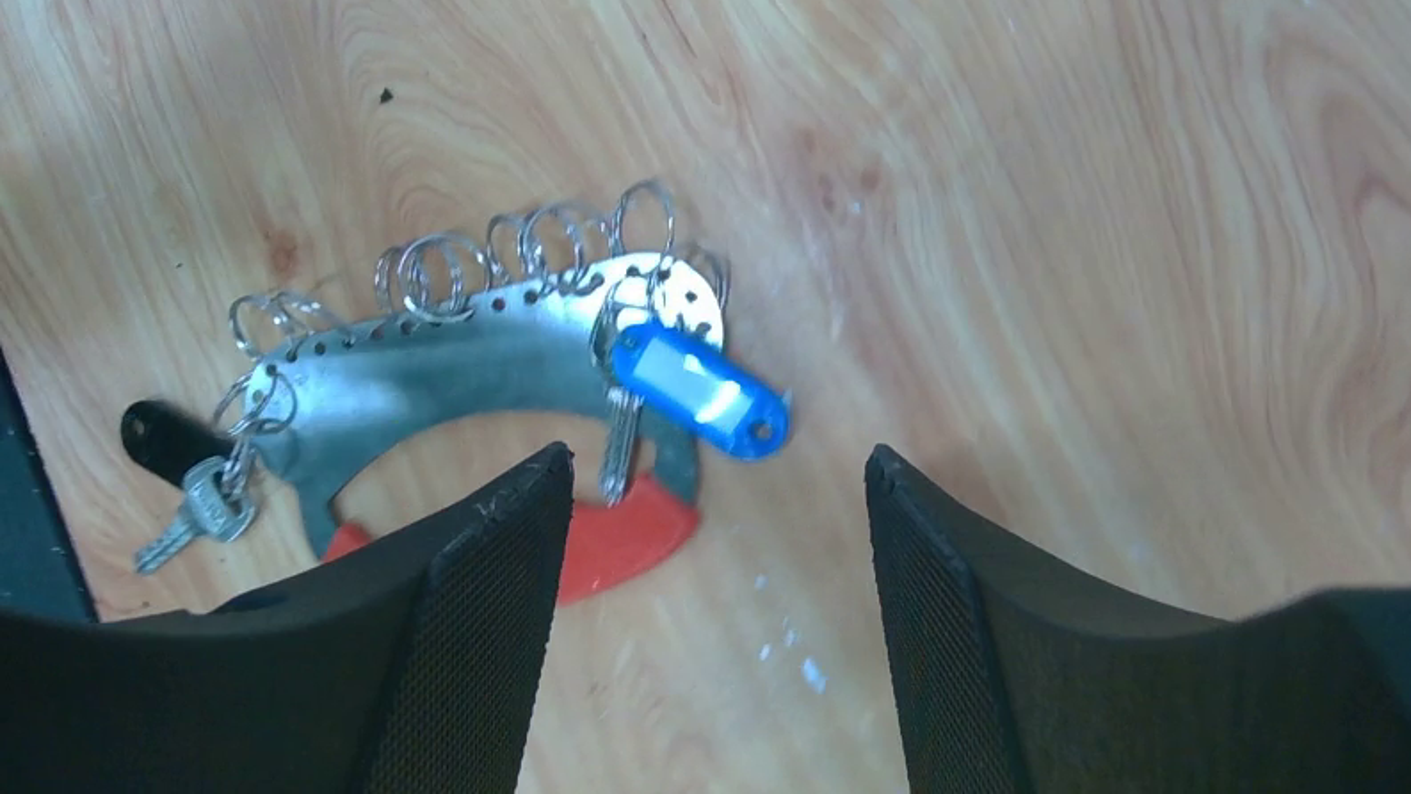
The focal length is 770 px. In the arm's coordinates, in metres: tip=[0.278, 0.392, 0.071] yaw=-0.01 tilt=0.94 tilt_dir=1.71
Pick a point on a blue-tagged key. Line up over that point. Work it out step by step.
Blue-tagged key: pixel (709, 397)
Where the gripper would land: (761, 450)
Error right in the image ≈ -0.012 m
Error up in the image ≈ 0.013 m
Image right, in the arm's axes = (cos(yaw), sin(yaw)) = (cos(-0.01), sin(-0.01)) = (1.000, -0.010)
Image up, in the arm's axes = (-sin(yaw), cos(yaw)) = (0.010, 1.000)
Move = error right × image right + error up × image up = -0.012 × (1.000, -0.010) + 0.013 × (0.010, 1.000) = (-0.012, 0.013) m
New position = tip + move = (0.278, 0.392) + (-0.012, 0.013) = (0.266, 0.405) m
Distance to move = √((-0.012)² + 0.013²) = 0.018 m
Lined up already (within 0.02 m)? 0.018 < 0.02, so yes
